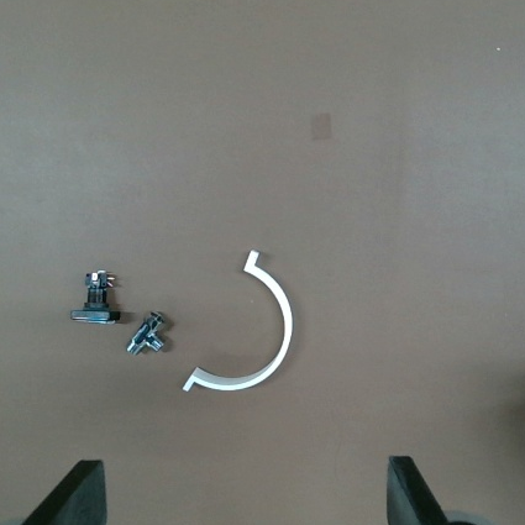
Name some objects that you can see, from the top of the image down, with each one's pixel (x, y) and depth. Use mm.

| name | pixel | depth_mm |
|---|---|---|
| black metal fitting | [146, 336] | 606 |
| white curved plastic part | [201, 377] | 604 |

